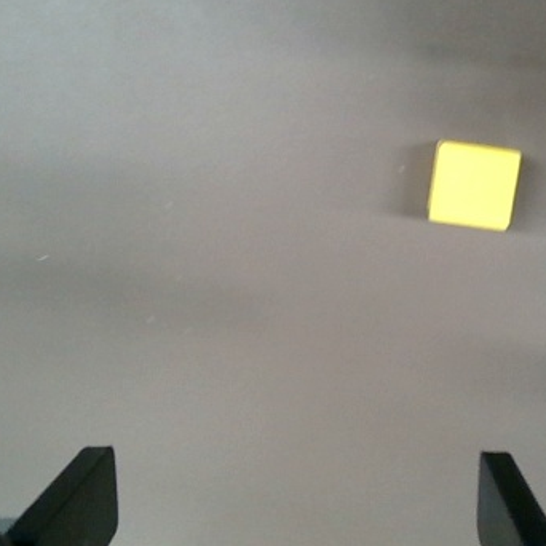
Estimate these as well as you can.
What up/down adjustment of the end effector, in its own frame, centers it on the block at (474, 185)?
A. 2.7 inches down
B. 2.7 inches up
B
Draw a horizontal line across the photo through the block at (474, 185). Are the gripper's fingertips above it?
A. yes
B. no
B
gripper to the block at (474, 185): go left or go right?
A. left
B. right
B
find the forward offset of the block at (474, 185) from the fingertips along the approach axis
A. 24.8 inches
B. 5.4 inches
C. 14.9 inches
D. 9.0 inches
D
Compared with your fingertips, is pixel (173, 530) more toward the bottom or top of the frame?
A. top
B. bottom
B
